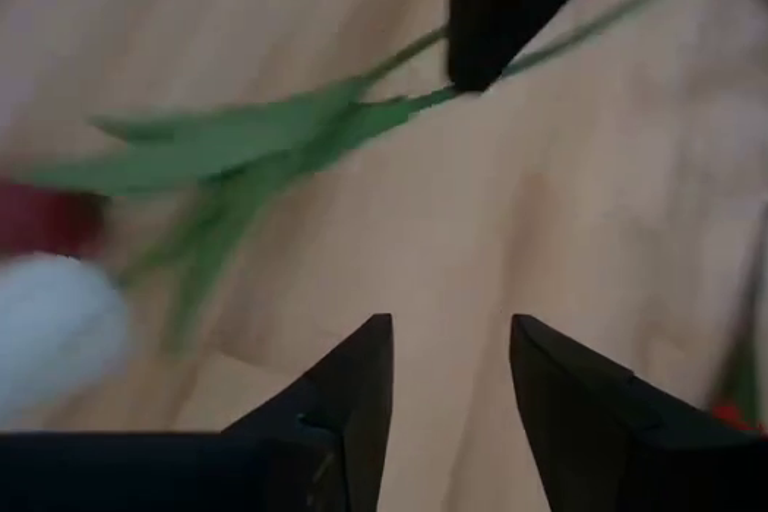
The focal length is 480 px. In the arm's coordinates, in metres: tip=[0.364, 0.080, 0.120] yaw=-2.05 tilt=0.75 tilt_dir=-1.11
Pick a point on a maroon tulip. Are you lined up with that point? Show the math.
Maroon tulip: at (13, 218)
Going straight down, the gripper lands at: (306, 351)
Error right in the image ≈ -0.110 m
Error up in the image ≈ 0.045 m
Image right, in the arm's axes = (cos(yaw), sin(yaw)) = (cos(-2.05), sin(-2.05)) = (-0.461, -0.887)
Image up, in the arm's axes = (-sin(yaw), cos(yaw)) = (0.887, -0.461)
Move = error right × image right + error up × image up = -0.110 × (-0.461, -0.887) + 0.045 × (0.887, -0.461) = (0.091, 0.077) m
Goal = tip + move = (0.364, 0.080) + (0.091, 0.077) = (0.455, 0.157) m
Distance to move = √(0.091² + 0.077²) = 0.119 m
Lined up (within 0.02 m)? 0.119 ≥ 0.02, so no
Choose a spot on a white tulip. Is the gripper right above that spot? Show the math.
White tulip: at (32, 329)
Going straight down, the gripper lands at: (306, 351)
Error right in the image ≈ -0.099 m
Error up in the image ≈ 0.006 m
Image right, in the arm's axes = (cos(yaw), sin(yaw)) = (cos(-2.05), sin(-2.05)) = (-0.461, -0.887)
Image up, in the arm's axes = (-sin(yaw), cos(yaw)) = (0.887, -0.461)
Move = error right × image right + error up × image up = -0.099 × (-0.461, -0.887) + 0.006 × (0.887, -0.461) = (0.051, 0.085) m
Goal = tip + move = (0.364, 0.080) + (0.051, 0.085) = (0.415, 0.165) m
Distance to move = √(0.051² + 0.085²) = 0.099 m
Lined up (within 0.02 m)? 0.099 ≥ 0.02, so no
